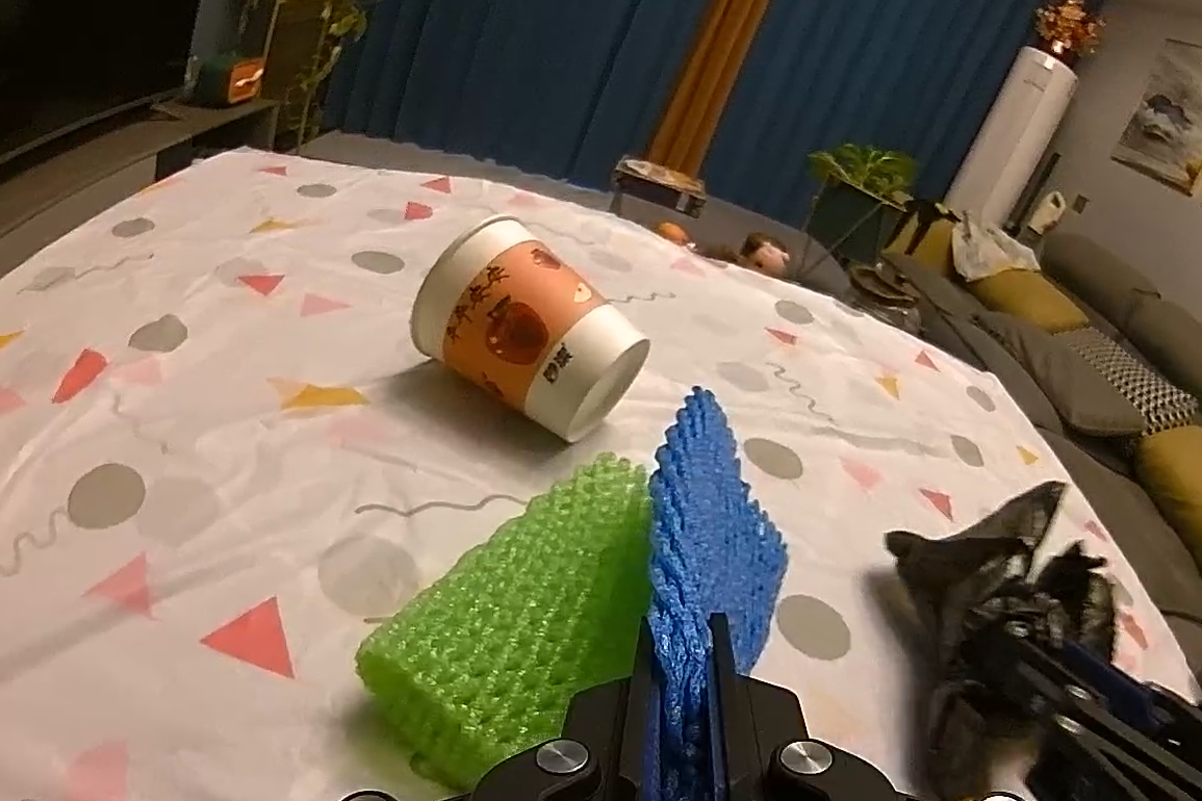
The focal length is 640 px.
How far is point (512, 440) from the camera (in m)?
0.24
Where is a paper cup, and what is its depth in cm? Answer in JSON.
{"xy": [503, 308], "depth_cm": 22.1}
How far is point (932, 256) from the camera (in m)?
2.47
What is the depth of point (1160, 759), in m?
0.11
